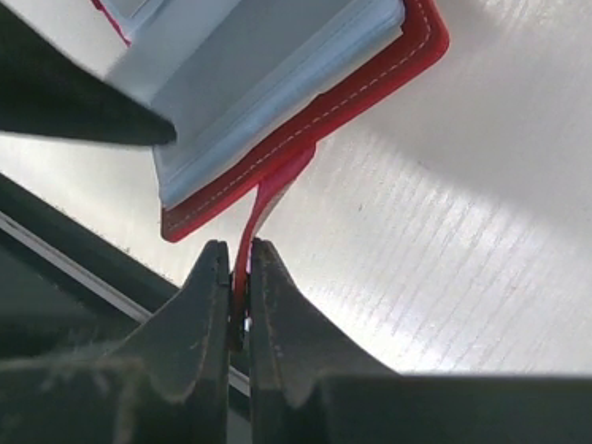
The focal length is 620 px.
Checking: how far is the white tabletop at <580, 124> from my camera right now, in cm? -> 17.3cm
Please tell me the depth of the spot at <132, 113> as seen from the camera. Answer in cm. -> 16.2cm
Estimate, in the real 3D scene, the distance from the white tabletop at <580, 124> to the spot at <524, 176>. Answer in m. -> 0.021m
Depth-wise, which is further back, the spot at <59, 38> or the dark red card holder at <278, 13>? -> the spot at <59, 38>
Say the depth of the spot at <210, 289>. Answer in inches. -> 4.2in
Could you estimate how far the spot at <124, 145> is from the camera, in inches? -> 7.0in
